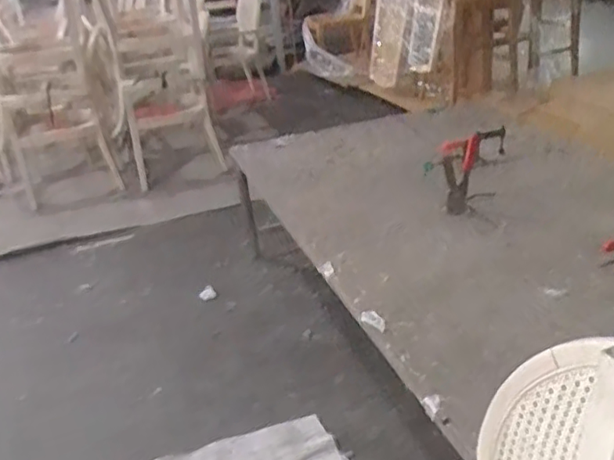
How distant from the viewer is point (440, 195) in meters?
1.915

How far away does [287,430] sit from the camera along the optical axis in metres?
1.882

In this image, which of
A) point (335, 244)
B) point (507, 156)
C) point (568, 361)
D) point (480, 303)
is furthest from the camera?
point (507, 156)

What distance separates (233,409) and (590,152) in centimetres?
155.5

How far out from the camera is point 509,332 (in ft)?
4.134

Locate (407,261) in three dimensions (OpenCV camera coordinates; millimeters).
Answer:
(263, 83, 1612)

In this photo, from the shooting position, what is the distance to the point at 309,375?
2144mm

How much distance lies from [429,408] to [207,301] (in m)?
1.582

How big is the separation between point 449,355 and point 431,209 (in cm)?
73.7

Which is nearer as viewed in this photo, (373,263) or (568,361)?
(568,361)

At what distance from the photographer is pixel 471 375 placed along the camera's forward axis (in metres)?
1.172

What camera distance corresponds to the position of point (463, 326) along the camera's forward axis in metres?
1.312

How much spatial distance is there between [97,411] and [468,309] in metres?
1.369

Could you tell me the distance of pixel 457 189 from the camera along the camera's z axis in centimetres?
185.6

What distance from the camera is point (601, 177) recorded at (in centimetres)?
199.3

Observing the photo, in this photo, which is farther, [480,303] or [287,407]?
[287,407]

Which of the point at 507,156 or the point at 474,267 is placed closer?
the point at 474,267

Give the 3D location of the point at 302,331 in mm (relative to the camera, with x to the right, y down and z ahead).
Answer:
(-15, 380, 2323)

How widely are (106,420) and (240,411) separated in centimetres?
44.6

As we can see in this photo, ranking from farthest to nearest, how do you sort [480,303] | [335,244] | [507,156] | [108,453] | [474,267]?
[507,156], [108,453], [335,244], [474,267], [480,303]

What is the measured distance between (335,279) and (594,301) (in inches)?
24.13

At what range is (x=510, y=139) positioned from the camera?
2.339m

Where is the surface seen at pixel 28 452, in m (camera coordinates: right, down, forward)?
(-0.870, 0.697, 1.968)
